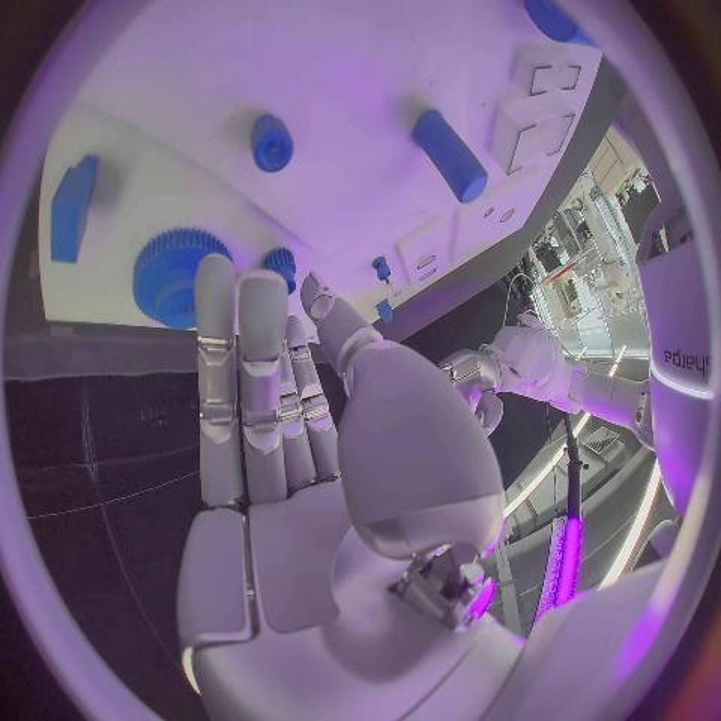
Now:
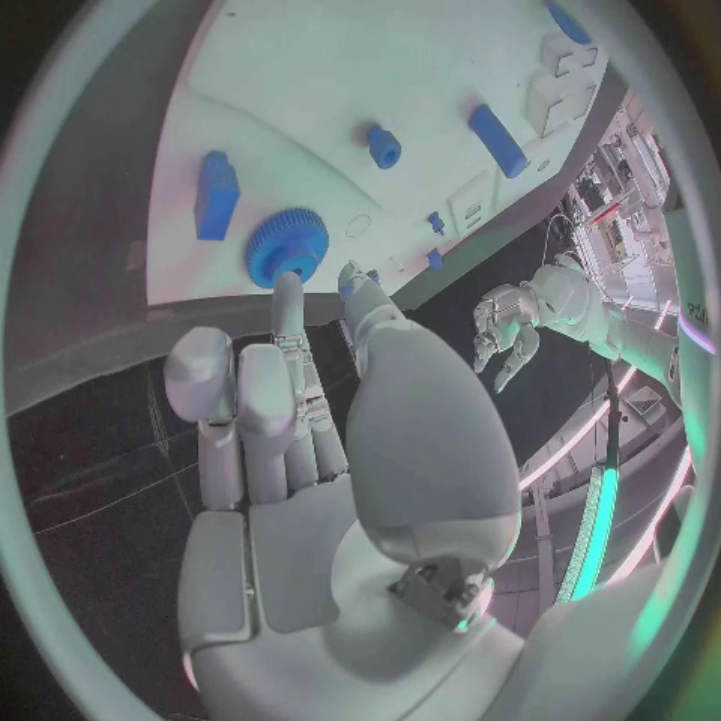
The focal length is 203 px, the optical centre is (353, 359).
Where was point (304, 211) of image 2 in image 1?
[198, 233]
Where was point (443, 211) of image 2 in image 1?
[391, 256]
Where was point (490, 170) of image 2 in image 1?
[446, 214]
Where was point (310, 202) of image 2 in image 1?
[205, 222]
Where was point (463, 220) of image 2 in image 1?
[415, 269]
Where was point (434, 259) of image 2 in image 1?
[384, 311]
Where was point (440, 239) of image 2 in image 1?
[389, 290]
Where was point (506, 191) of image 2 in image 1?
[465, 240]
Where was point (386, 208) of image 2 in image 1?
[309, 241]
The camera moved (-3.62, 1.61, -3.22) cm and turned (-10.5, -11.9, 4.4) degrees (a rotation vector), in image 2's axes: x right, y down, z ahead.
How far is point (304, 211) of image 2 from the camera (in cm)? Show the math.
In image 1: (198, 233)
Lens distortion: too large to triangulate
Depth: about 11.5 cm
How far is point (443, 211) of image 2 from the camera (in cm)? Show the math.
In image 1: (391, 256)
Lens distortion: too large to triangulate
Depth: about 19.9 cm
